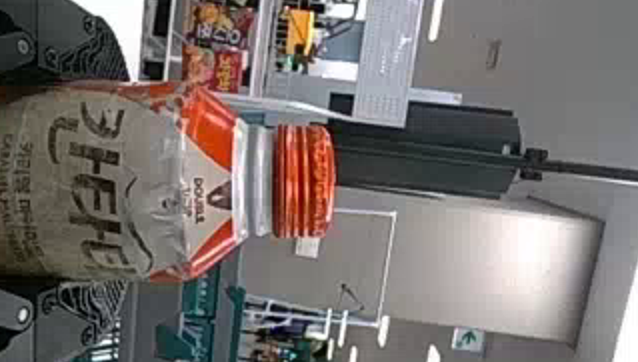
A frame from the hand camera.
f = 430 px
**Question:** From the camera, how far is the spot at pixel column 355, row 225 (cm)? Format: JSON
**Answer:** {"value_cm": 240.4}

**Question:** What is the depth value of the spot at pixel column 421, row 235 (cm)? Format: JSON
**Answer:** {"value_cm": 241.4}

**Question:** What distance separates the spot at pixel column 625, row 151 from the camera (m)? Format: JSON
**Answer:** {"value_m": 2.404}

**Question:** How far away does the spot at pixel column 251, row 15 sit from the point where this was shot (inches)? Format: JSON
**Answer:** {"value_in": 60.2}

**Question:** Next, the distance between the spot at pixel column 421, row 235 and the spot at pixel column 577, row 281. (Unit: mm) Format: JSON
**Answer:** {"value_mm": 881}

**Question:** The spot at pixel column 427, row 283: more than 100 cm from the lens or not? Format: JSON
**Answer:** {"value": true}

